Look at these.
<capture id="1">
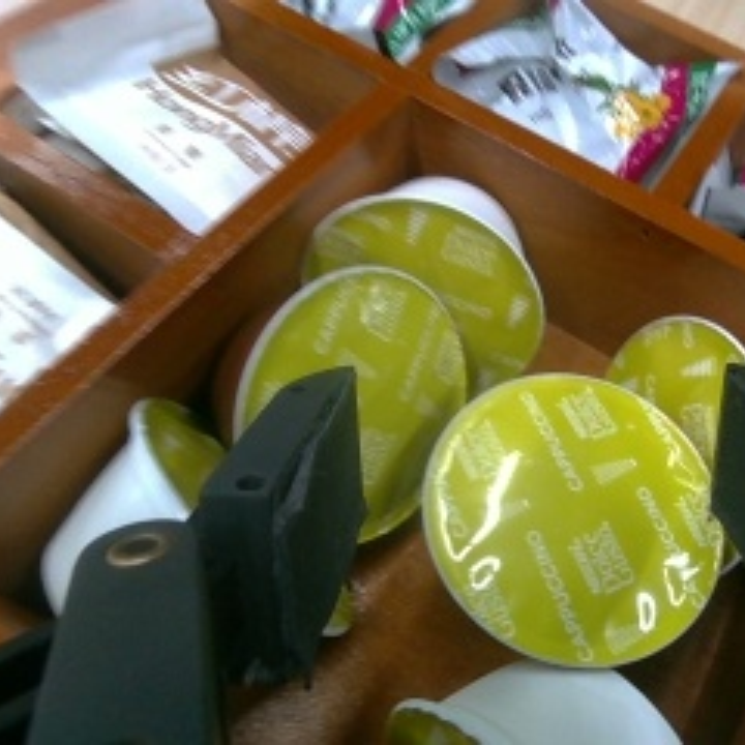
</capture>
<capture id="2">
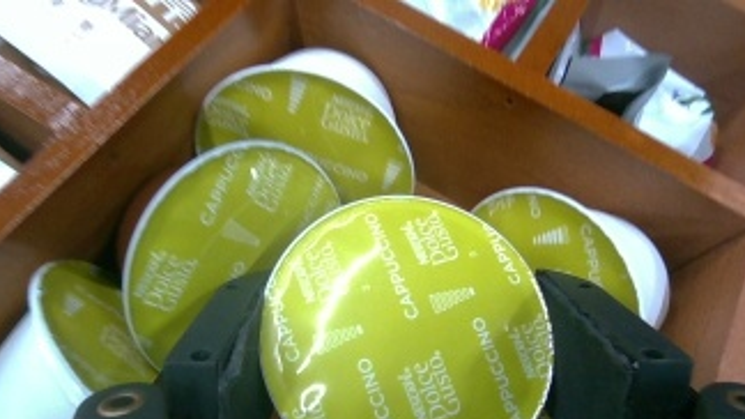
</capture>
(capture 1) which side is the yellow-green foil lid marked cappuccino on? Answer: right
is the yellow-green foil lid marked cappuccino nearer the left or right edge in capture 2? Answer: left
